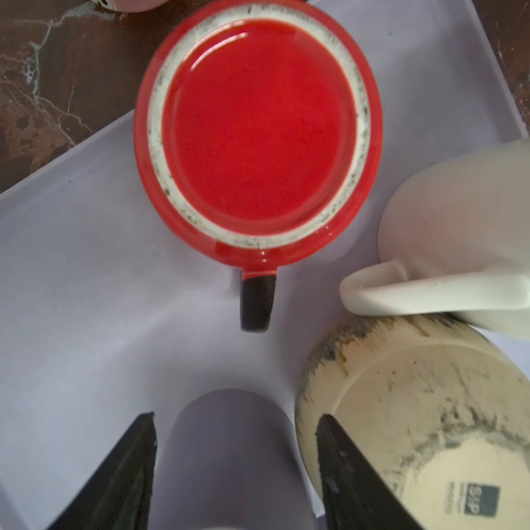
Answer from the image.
Homework: given the wrist camera view, must the robot's hand move up or down to point directly at the red mug at (258, 133)? Answer: up
How much more forward travel do the fingers need to be level with the red mug at (258, 133)? Answer: 1.6 inches
my fingertips and the tray at (54, 321), less than 3 inches apart? Answer: no
In the eye-in-hand camera, how far vertically is the white mug at (523, 234) from the gripper's approach line? Answer: up: 2.1 inches
